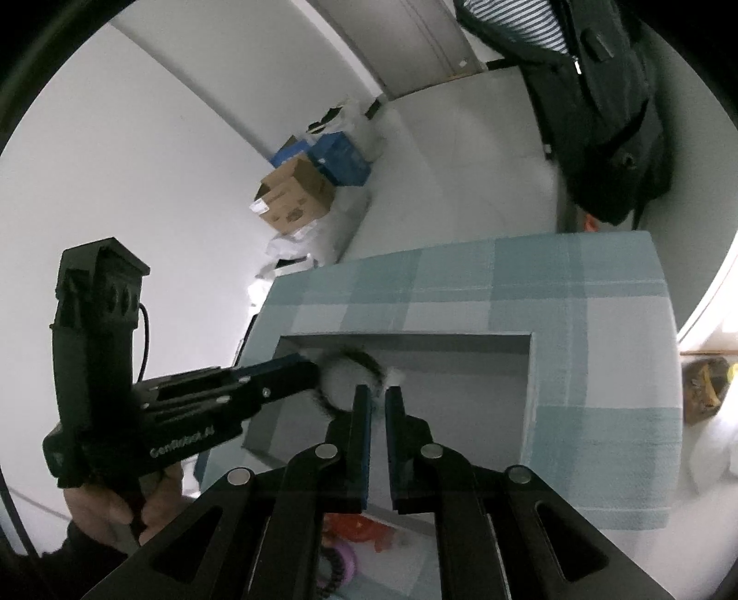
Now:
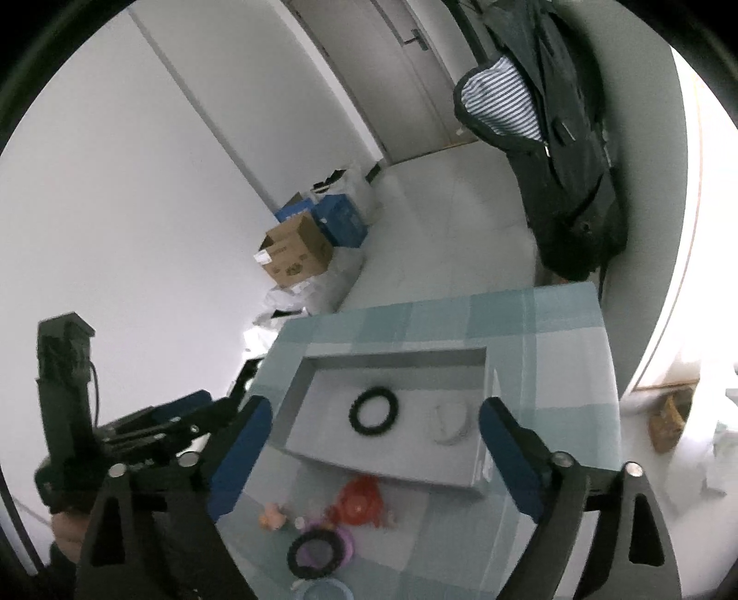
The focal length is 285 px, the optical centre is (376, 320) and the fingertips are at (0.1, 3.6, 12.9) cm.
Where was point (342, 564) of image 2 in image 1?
[343, 583]
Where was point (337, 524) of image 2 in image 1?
[336, 539]
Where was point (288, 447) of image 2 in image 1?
[272, 451]
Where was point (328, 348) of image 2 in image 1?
[317, 315]
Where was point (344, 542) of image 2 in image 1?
[344, 560]
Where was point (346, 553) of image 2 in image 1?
[347, 571]
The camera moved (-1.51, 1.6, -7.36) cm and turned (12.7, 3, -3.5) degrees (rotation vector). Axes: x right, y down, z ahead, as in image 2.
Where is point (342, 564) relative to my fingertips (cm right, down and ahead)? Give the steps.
Match in image 1: (343, 583)
Lens distortion: too large to triangulate
Depth ~ 16.2 cm
Right of the camera ~ -2.8 cm
Down from the camera ~ 19.3 cm
Offset = (right, down, depth) - fingertips = (-2.8, 19.3, 16.2) - (0.1, 3.6, 12.9) = (-2.9, 15.7, 3.3) cm
Is that point where the fingertips would close? no
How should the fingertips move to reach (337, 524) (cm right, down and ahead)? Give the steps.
Match in image 1: (336, 539)
Lens distortion: too large to triangulate
Depth ~ 19.8 cm
Right of the camera ~ -3.4 cm
Down from the camera ~ 17.5 cm
Offset = (right, down, depth) - fingertips = (-3.4, 17.5, 19.8) - (0.1, 3.6, 12.9) = (-3.5, 13.9, 6.9) cm
Is that point where the fingertips would close? no
